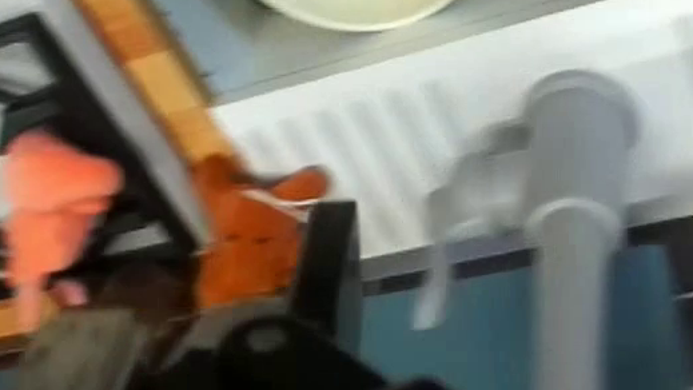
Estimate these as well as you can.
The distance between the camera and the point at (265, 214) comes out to 47.0cm.
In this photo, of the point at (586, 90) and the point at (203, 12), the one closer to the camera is the point at (586, 90).
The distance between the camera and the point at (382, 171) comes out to 46.2cm.
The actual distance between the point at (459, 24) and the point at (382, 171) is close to 8.5cm.
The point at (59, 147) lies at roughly 44.4cm from the camera.
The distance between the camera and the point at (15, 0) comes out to 42.8cm.
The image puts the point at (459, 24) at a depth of 41.3cm.
